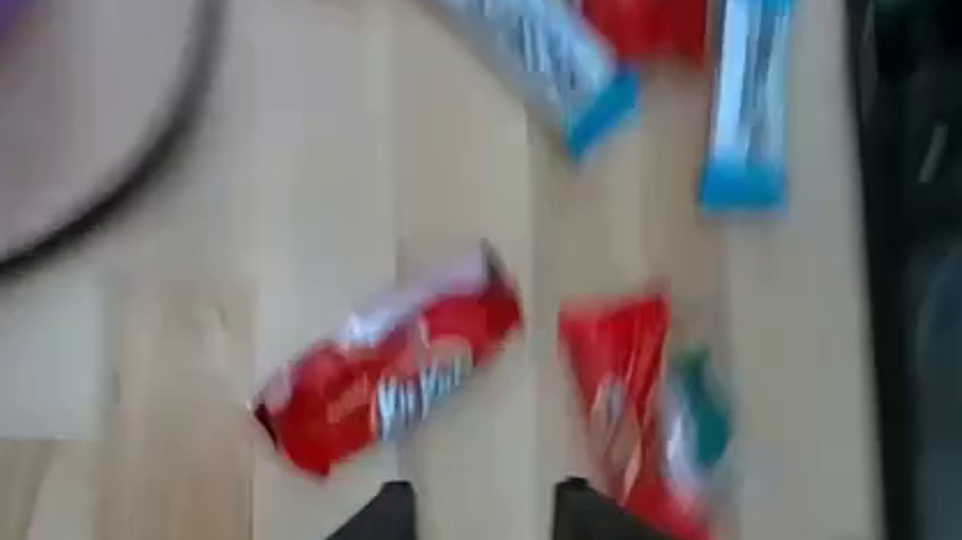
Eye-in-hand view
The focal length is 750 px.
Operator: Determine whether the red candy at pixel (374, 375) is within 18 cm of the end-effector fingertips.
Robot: yes
